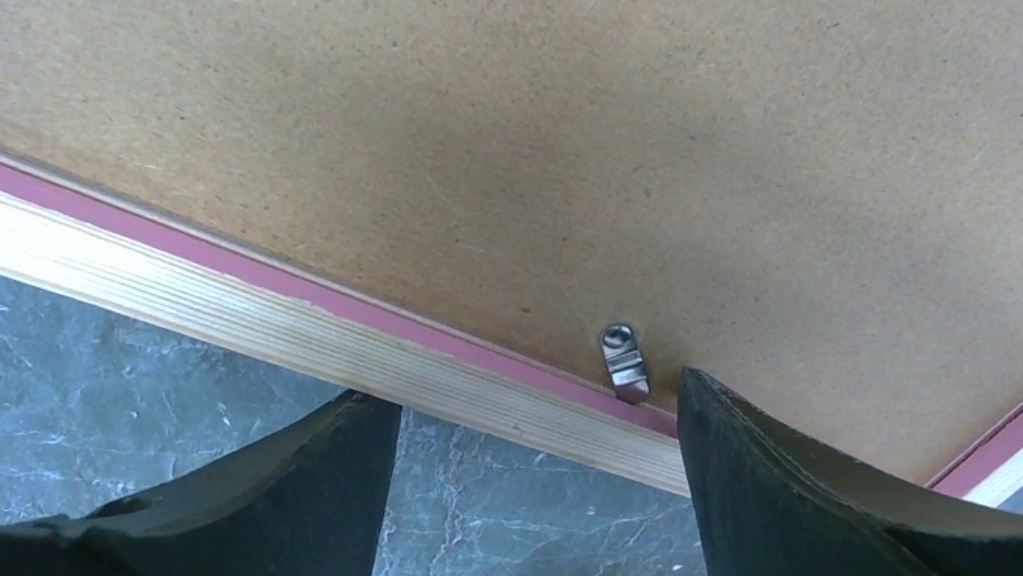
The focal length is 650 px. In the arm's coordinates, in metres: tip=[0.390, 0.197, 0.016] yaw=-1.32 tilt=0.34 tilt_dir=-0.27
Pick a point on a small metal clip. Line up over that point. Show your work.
Small metal clip: at (627, 367)
Where the gripper would land: (537, 380)
Gap right in the image ≈ 0.020 m
Gap up in the image ≈ 0.003 m
Image right, in the arm's axes = (cos(yaw), sin(yaw)) = (cos(-1.32), sin(-1.32)) = (0.248, -0.969)
Image up, in the arm's axes = (-sin(yaw), cos(yaw)) = (0.969, 0.248)
Move = gap right · image right + gap up · image up = 0.020 · (0.248, -0.969) + 0.003 · (0.969, 0.248) = (0.008, -0.019) m
Goal = tip + move = (0.390, 0.197) + (0.008, -0.019) = (0.398, 0.178) m
Length of the move = √(0.008² + (-0.019)²) = 0.021 m
Lined up before moving (within 0.02 m)? 0.021 ≥ 0.02, so no
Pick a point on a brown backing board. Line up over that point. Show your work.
Brown backing board: at (813, 157)
Where the gripper would land: (537, 380)
Gap right in the image ≈ 0.053 m
Gap up in the image ≈ 0.051 m
Image right, in the arm's axes = (cos(yaw), sin(yaw)) = (cos(-1.32), sin(-1.32)) = (0.248, -0.969)
Image up, in the arm's axes = (-sin(yaw), cos(yaw)) = (0.969, 0.248)
Move = gap right · image right + gap up · image up = 0.053 · (0.248, -0.969) + 0.051 · (0.969, 0.248) = (0.063, -0.039) m
Goal = tip + move = (0.390, 0.197) + (0.063, -0.039) = (0.453, 0.158) m
Length of the move = √(0.063² + (-0.039)²) = 0.074 m
Lined up before moving (within 0.02 m)? 0.074 ≥ 0.02, so no
